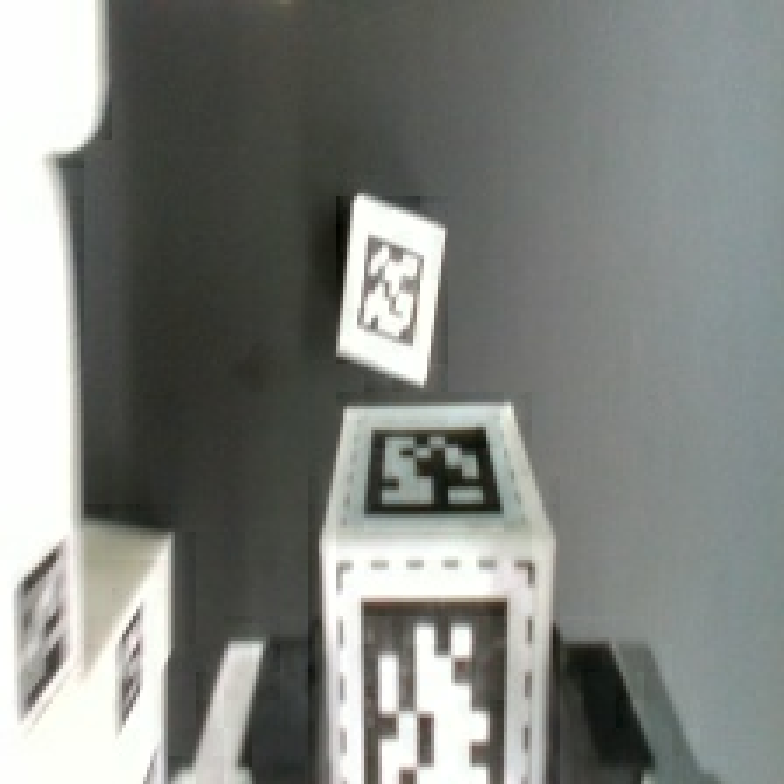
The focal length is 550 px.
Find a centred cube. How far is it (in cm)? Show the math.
Position in the image: (393, 267)
Edges: (343, 285), (437, 295)
Apparent size = sqrt((437 - 343)^2 + (295 - 285)^2) = 95 px
Real size ≈ 3.2 cm
Depth = focal length * real size / apparent size = 550 * 3.2 / 95 = 18.5 cm
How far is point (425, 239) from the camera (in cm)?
18.6
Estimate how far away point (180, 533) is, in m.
0.228
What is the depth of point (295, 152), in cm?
21.1
